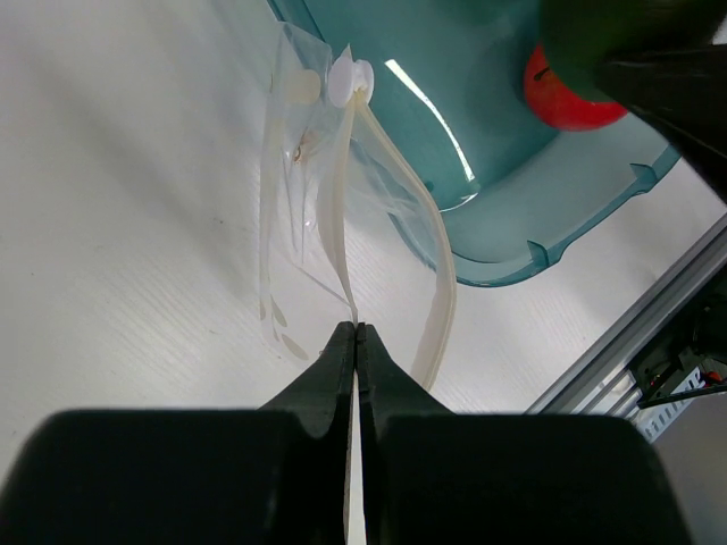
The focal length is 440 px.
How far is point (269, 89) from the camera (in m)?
0.281
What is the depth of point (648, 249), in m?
0.429
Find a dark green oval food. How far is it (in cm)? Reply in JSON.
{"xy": [629, 28], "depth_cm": 14.8}
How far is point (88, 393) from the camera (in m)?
0.288
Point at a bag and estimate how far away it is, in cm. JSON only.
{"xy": [354, 246], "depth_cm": 32.7}
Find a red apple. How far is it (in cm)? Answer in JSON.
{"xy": [553, 102], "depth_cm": 29.5}
